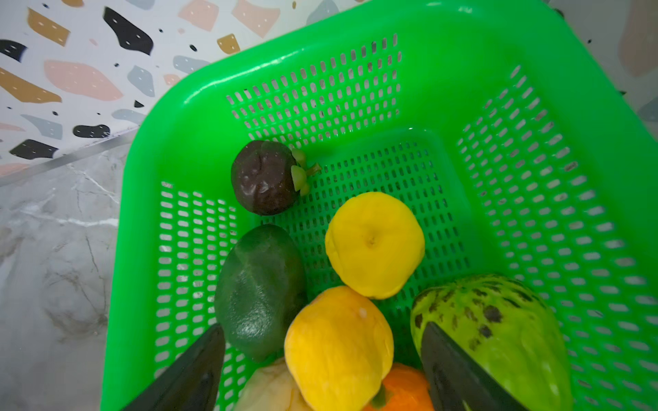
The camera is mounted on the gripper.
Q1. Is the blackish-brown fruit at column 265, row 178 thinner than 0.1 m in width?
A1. yes

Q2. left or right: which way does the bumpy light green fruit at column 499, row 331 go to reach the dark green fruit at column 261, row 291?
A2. left

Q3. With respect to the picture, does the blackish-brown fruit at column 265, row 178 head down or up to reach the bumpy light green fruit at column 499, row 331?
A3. down

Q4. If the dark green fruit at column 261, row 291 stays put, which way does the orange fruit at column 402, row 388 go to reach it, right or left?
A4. left

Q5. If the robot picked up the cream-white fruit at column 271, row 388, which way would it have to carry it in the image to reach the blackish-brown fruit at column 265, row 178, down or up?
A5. up

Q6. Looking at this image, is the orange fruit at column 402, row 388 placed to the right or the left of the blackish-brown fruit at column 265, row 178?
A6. right

